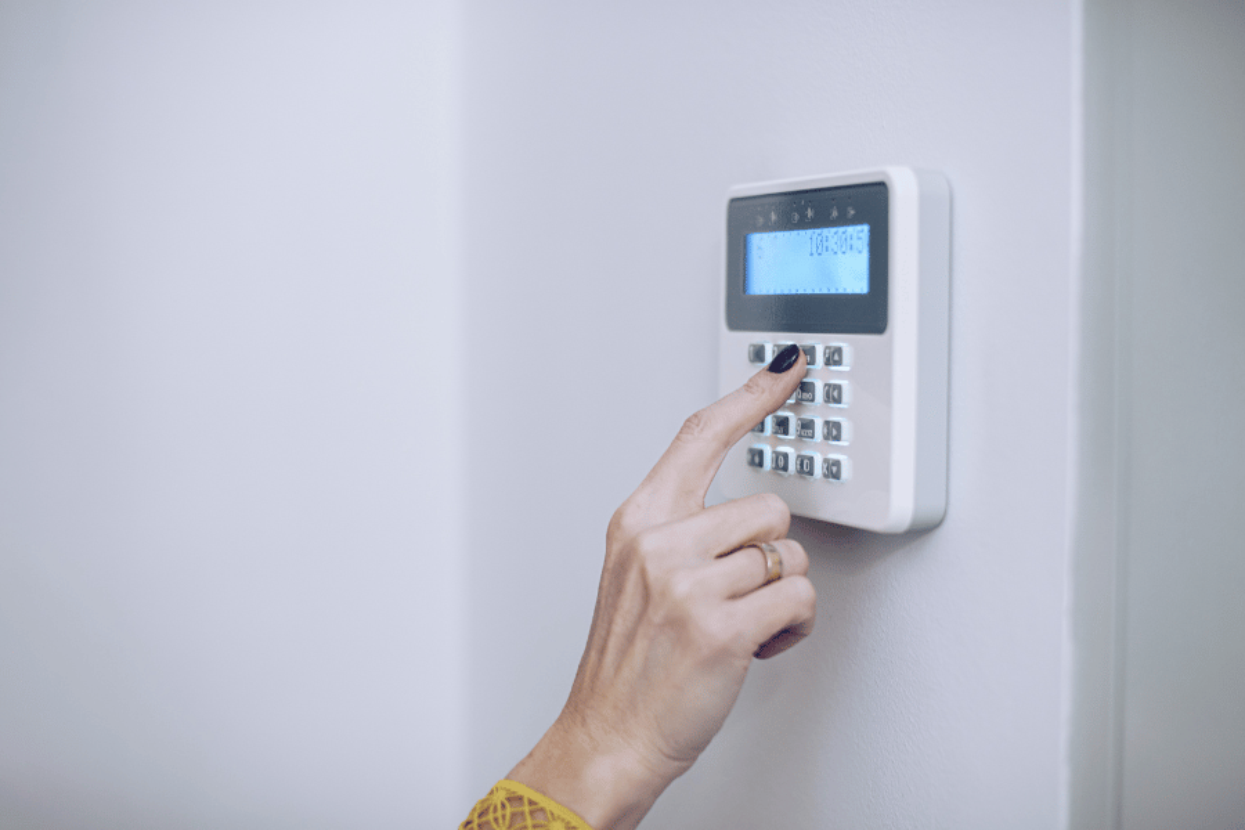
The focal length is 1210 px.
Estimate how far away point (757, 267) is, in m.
0.553
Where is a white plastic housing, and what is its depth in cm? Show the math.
Position in the image: (873, 375)
Edge pixels: (848, 524), (906, 168)
Size in the image = √((906 − 848)² + (524 − 168)²) = 361 px
Physical size ≈ 14.6 cm
Depth = focal length × physical size / size in the image = 1210 × 14.6 / 361 = 48.9 cm
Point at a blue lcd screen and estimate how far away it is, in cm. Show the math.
Position in the image: (808, 262)
Edge pixels: (744, 266), (868, 257)
Size in the image = √((868 − 744)² + (266 − 257)²) = 124 px
Physical size ≈ 5.3 cm
Depth = focal length × physical size / size in the image = 1210 × 5.3 / 124 = 51.7 cm
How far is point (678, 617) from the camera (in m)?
0.500
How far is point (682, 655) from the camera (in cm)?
49.9
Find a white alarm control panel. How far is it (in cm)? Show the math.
Position in the image: (848, 339)
Edge pixels: (834, 176), (854, 524)
Size in the image = √((854 − 834)² + (524 − 176)²) = 349 px
Physical size ≈ 14.5 cm
Depth = focal length × physical size / size in the image = 1210 × 14.5 / 349 = 50.3 cm
